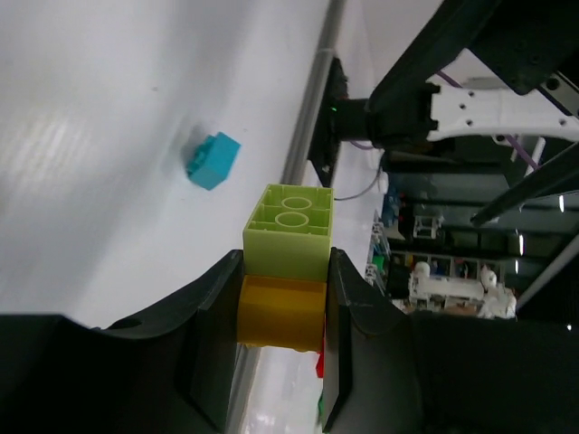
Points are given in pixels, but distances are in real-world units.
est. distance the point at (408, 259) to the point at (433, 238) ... 102 centimetres.
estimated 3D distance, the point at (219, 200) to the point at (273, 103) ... 14 centimetres.
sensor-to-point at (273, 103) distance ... 39 centimetres.
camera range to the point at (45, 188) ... 17 centimetres.
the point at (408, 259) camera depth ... 580 centimetres.
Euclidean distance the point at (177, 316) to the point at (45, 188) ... 14 centimetres.
